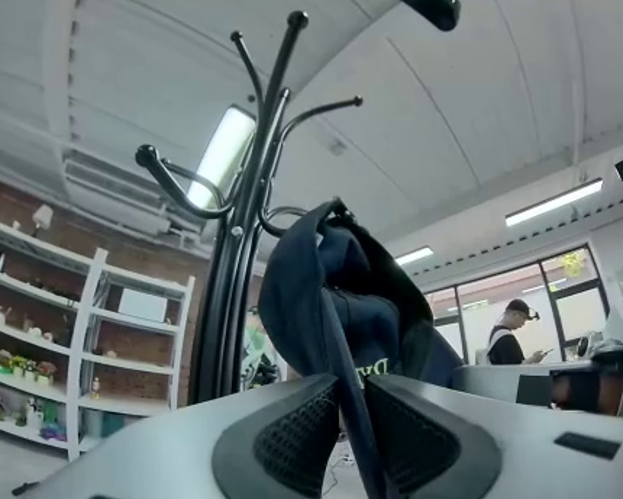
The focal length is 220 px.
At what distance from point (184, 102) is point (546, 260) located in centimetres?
518.4

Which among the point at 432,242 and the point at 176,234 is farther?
the point at 432,242

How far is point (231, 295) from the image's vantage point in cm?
22.4

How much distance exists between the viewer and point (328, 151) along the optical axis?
1.864m

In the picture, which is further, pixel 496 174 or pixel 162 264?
pixel 162 264

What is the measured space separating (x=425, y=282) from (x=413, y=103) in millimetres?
3582

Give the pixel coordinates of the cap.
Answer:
(339, 300)

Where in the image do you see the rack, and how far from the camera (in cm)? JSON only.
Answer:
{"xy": [254, 192], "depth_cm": 26.8}

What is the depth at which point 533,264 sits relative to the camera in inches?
103.11

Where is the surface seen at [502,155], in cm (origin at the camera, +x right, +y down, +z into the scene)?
(176.5, -95.2, 154.8)

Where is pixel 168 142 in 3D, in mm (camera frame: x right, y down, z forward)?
(-1343, -992, 1835)

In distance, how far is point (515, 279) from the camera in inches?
112.48

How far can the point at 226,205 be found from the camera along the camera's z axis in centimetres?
25.7

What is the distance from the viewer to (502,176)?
1.750m

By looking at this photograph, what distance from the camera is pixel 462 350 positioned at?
10.777ft

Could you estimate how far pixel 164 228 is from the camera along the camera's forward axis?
2.514 meters

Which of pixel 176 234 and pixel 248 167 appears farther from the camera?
pixel 176 234

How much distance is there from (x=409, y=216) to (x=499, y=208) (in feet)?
3.702

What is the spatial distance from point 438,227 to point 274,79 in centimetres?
279.1
